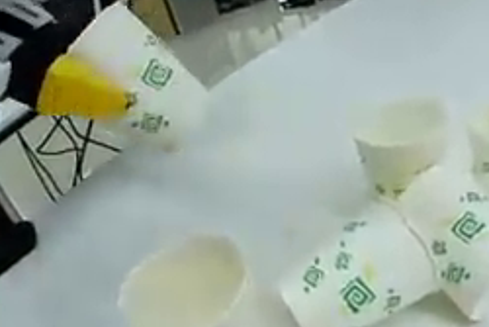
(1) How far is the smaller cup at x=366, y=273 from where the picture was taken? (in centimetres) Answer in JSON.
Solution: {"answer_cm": 21.3}
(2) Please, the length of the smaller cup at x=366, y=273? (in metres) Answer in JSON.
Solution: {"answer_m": 0.080}
